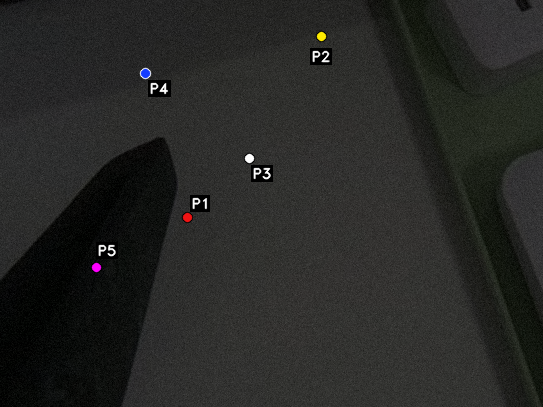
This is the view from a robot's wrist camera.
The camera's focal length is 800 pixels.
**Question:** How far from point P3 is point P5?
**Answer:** approx 23.8cm

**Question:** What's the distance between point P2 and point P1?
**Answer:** Somewhere around 9.6cm.

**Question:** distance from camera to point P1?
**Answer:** 33.1cm.

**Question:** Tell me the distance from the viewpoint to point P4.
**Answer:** Estimated at 34.5cm.

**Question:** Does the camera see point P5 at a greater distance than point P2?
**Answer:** No

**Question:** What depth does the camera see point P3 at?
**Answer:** Maybe 33.5cm.

